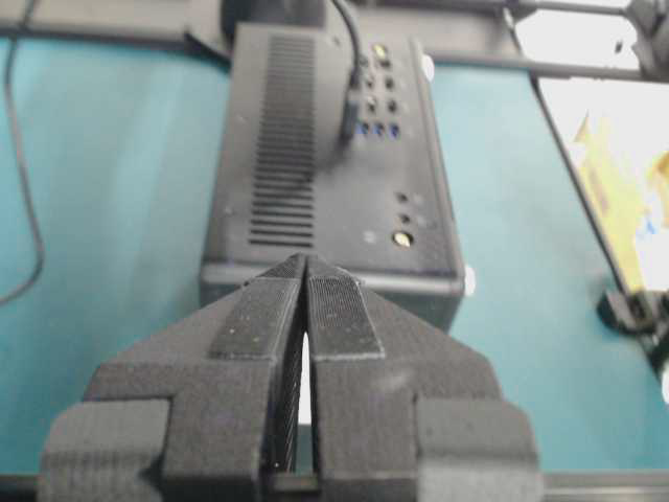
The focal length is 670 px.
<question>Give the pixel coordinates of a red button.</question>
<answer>not in frame</answer>
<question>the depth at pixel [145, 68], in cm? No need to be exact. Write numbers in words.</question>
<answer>seventy centimetres</answer>
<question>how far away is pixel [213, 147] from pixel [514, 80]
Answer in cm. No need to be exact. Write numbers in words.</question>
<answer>thirty-seven centimetres</answer>
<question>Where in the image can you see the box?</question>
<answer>[325, 157]</answer>
